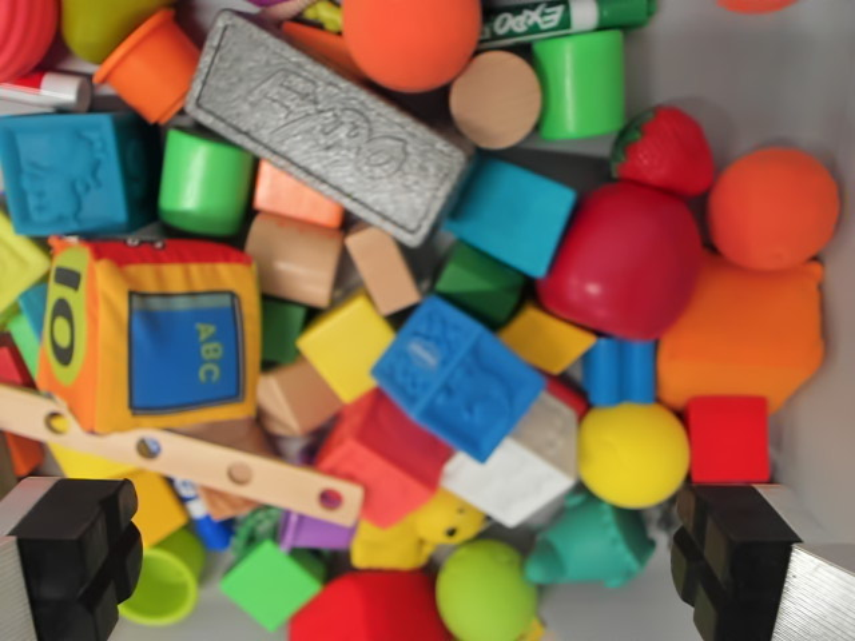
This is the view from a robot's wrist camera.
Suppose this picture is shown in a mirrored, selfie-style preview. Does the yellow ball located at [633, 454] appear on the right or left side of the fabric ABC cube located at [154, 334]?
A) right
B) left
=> B)
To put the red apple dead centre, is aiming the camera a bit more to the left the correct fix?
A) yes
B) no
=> B)
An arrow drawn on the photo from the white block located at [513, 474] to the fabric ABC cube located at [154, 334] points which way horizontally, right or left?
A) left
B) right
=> A)
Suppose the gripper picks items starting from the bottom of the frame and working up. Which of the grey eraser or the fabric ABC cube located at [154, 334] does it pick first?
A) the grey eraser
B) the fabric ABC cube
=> B)
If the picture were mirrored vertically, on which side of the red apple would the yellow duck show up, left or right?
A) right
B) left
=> B)
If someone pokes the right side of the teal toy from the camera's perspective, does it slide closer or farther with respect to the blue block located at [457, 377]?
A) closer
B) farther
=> A)
